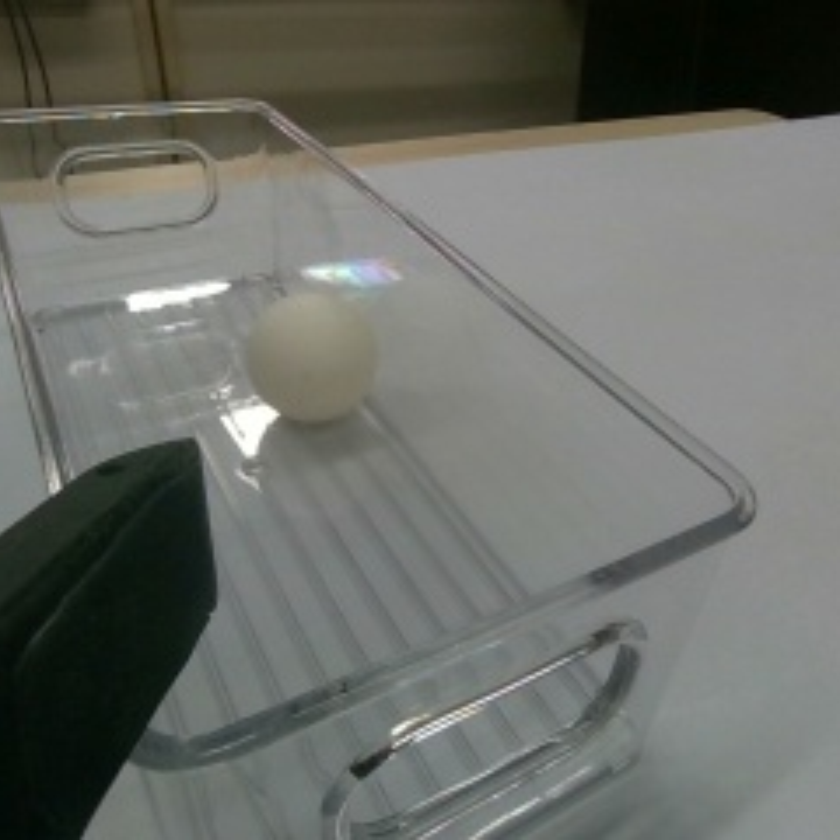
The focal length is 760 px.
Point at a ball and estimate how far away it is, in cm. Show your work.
Pixel: (309, 344)
Edges: (246, 358), (376, 358)
Apparent size = 376 - 246 = 130 px
True size ≈ 4.0 cm
Distance = focal length · true size / apparent size = 760 · 4.0 / 130 = 23.4 cm
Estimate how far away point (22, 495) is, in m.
0.215
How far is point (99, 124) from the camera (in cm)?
26.7
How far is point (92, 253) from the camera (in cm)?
29.2
